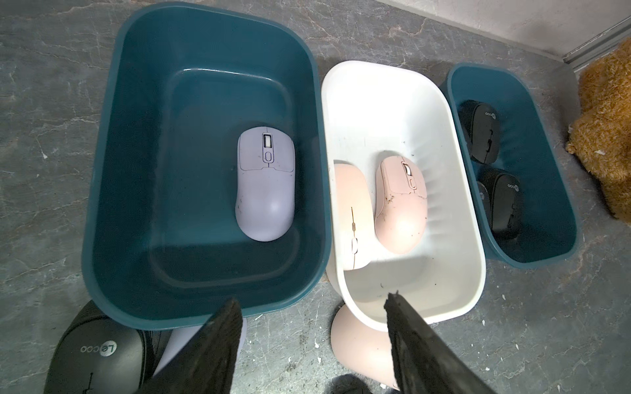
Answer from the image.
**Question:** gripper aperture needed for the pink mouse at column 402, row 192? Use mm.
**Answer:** about 56 mm

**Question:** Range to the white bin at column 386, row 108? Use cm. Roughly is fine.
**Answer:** about 30 cm

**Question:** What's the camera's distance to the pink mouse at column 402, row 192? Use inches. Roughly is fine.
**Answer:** about 10 in

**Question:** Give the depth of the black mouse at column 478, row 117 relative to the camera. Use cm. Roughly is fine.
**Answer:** about 33 cm

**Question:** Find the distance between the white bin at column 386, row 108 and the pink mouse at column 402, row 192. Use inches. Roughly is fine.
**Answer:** about 4 in

